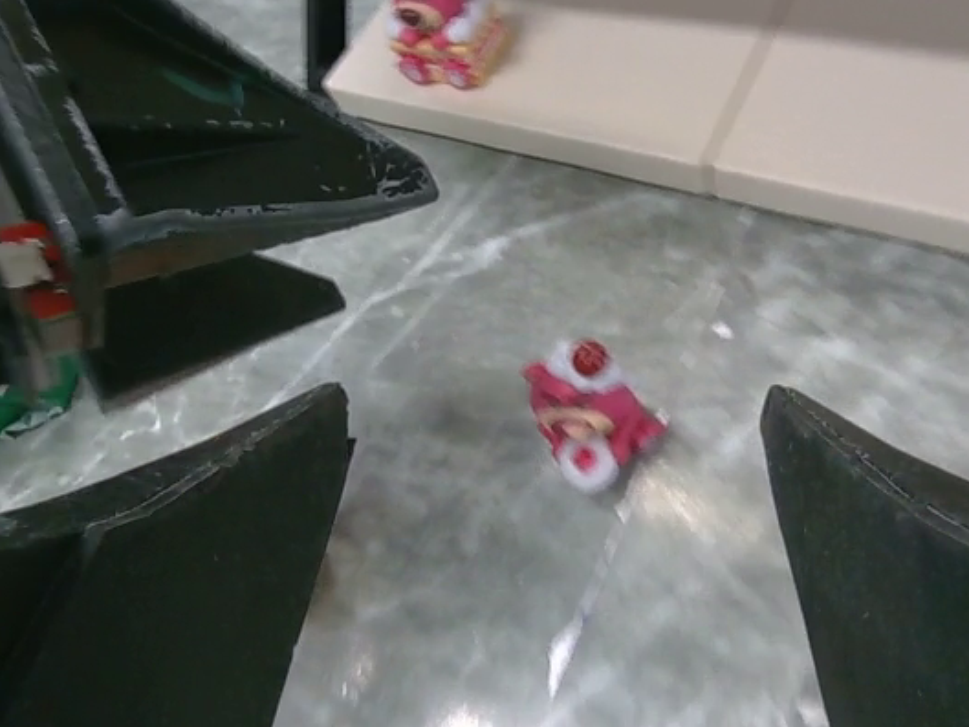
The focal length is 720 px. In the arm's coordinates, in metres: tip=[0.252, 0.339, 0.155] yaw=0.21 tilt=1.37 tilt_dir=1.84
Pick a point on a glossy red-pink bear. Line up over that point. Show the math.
Glossy red-pink bear: pixel (596, 427)
Where the gripper would land: (684, 535)
Offset right in the picture ≈ -0.022 m
Offset up in the picture ≈ 0.031 m
Picture right, in the arm's axes = (cos(yaw), sin(yaw)) = (cos(0.21), sin(0.21)) = (0.978, 0.208)
Picture up, in the arm's axes = (-sin(yaw), cos(yaw)) = (-0.208, 0.978)
Move = offset right × picture right + offset up × picture up = -0.022 × (0.978, 0.208) + 0.031 × (-0.208, 0.978) = (-0.028, 0.026) m
Target = tip + move = (0.252, 0.339) + (-0.028, 0.026) = (0.224, 0.365) m
Length of the move = √((-0.028)² + 0.026²) = 0.038 m
Lined up before moving (within 0.02 m)? 0.038 ≥ 0.02, so no
